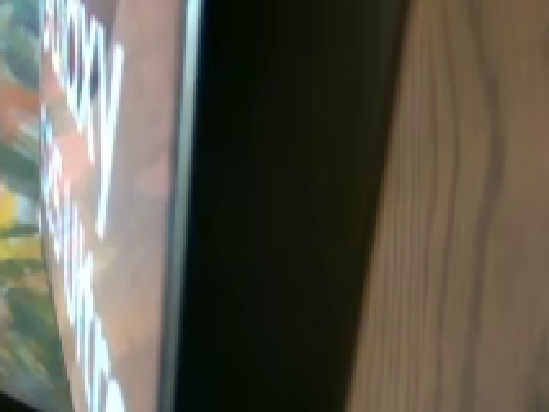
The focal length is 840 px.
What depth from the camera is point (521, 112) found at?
44.6 cm

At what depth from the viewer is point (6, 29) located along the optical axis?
91.7cm

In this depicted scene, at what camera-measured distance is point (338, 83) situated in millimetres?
37

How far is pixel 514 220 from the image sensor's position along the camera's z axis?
0.410 metres

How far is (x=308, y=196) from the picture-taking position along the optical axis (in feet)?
0.124

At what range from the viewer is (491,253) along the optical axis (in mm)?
410

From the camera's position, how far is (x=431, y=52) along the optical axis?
53.6 centimetres

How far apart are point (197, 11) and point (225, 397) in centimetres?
1.8

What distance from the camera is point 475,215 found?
1.415 feet

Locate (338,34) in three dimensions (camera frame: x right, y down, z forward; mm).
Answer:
(2, -7, 36)

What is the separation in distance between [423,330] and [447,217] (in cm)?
6.3

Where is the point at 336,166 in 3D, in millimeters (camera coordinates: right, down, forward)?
(2, -2, 38)

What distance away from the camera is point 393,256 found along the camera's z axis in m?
0.462

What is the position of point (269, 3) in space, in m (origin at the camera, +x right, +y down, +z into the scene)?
(0.000, -0.008, 0.035)
